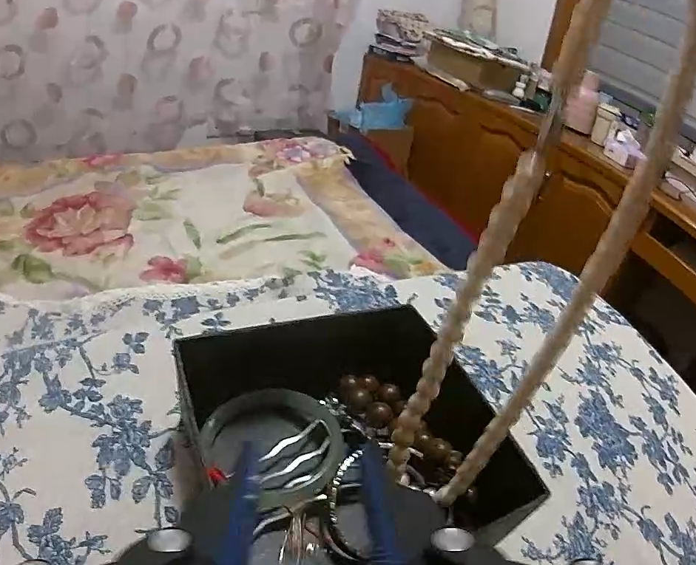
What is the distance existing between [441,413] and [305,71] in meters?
2.04

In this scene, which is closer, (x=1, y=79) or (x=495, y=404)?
(x=495, y=404)

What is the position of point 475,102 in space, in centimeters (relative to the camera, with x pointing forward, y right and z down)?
(158.8, 48.8, -69.1)

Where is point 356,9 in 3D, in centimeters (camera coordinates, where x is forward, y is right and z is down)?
(190.7, 6.7, -131.9)

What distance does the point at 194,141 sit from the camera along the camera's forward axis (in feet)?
6.33

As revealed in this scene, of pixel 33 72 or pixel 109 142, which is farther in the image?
pixel 109 142

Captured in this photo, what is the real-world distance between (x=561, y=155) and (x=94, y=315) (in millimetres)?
1381

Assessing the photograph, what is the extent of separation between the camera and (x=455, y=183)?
174.6cm

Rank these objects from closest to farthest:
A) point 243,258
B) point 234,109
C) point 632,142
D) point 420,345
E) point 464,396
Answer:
point 464,396 < point 420,345 < point 243,258 < point 632,142 < point 234,109

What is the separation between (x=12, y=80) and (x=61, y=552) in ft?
6.26

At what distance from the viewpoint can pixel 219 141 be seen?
6.550 feet

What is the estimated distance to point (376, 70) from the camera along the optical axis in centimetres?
204.3

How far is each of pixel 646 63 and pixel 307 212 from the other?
4.898ft

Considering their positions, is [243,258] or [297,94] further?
[297,94]

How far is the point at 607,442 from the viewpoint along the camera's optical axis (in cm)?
26.7

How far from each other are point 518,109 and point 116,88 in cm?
158.1

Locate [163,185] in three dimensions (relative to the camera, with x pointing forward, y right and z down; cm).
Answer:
(105.3, -45.1, -25.4)

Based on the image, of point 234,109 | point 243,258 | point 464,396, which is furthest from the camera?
point 234,109

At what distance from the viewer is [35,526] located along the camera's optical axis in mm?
151

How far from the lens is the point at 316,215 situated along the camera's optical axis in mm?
1037

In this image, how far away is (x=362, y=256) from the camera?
0.92 meters

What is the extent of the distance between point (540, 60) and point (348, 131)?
93.7 centimetres

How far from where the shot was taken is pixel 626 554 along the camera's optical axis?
0.20 metres
